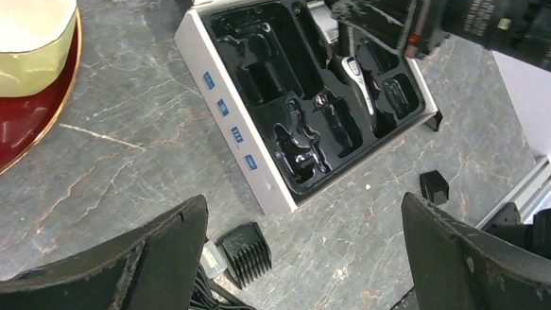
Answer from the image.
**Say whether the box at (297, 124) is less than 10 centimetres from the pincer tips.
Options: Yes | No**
No

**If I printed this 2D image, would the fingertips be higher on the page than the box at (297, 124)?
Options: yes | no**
no

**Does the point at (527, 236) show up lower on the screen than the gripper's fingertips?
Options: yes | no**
yes

